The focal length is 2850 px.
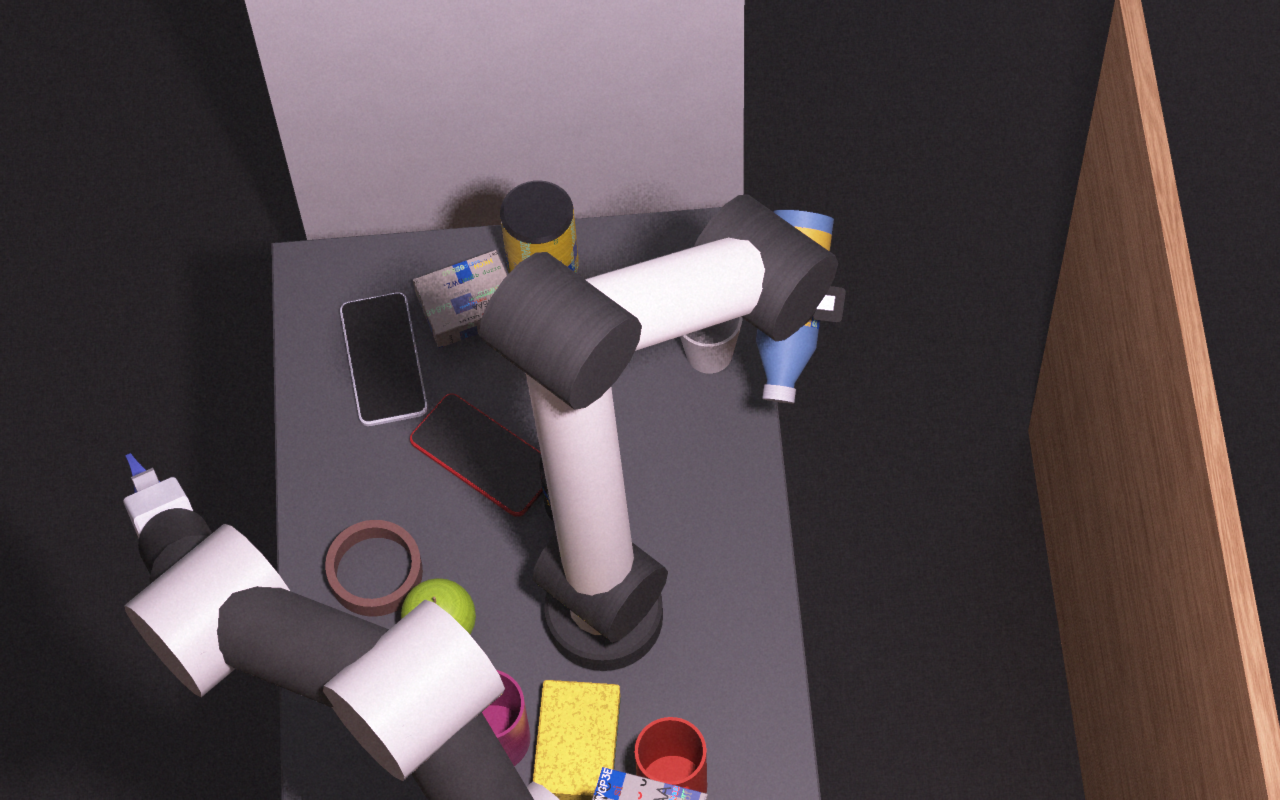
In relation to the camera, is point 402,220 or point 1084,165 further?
point 402,220

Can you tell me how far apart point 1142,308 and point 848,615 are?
2.702 ft

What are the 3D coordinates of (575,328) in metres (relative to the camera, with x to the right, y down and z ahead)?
(-0.049, -0.055, 2.180)

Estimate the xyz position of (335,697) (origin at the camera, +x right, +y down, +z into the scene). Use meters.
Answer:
(-0.246, 0.240, 2.300)

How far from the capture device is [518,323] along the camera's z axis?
2195 mm

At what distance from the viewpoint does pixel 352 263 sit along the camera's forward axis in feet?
9.704

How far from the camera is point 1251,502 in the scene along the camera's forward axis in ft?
11.380

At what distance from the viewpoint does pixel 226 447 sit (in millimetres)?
3545

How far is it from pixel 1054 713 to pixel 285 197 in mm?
1196

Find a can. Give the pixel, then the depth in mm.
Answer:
[539, 224], 2845 mm

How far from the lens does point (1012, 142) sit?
12.194 feet

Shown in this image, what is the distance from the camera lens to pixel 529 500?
2.817 metres

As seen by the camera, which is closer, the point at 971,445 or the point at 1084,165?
the point at 1084,165

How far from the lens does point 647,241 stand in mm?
2960

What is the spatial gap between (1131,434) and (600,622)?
0.578 m

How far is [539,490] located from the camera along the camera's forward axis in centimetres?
282.2

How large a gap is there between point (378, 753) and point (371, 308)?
718 mm

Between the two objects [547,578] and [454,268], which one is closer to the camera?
[547,578]

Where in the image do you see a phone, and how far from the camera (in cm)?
(383, 359), 289.5 cm
